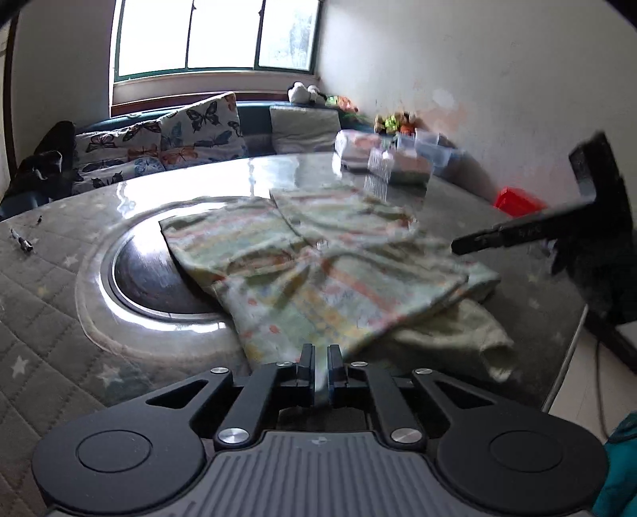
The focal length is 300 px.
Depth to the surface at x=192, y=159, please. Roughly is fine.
162 cm.

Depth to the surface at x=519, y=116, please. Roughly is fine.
131 cm.

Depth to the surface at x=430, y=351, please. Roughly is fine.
20 cm.

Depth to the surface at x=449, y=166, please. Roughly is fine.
170 cm.

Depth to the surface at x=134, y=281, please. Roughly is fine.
26 cm.

